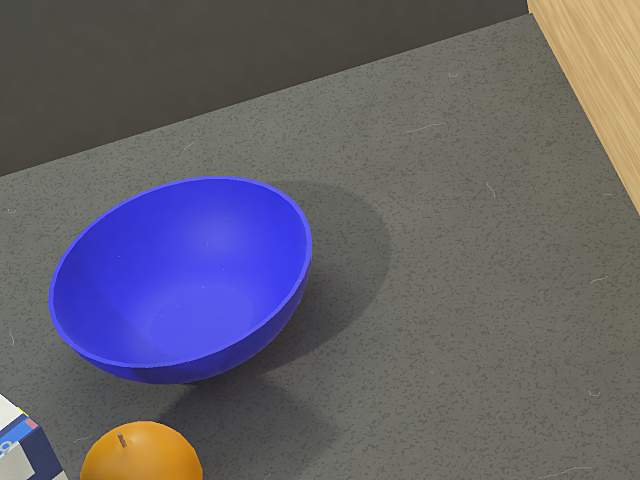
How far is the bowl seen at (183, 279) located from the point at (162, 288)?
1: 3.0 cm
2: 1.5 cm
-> 2: 1.5 cm
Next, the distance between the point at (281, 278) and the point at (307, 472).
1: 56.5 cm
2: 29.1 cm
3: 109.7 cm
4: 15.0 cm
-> 4: 15.0 cm
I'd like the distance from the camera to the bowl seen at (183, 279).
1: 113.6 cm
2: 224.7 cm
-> 1: 113.6 cm
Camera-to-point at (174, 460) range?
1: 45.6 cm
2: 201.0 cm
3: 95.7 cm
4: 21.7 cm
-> 3: 95.7 cm
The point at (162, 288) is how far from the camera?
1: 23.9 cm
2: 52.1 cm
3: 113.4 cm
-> 3: 113.4 cm
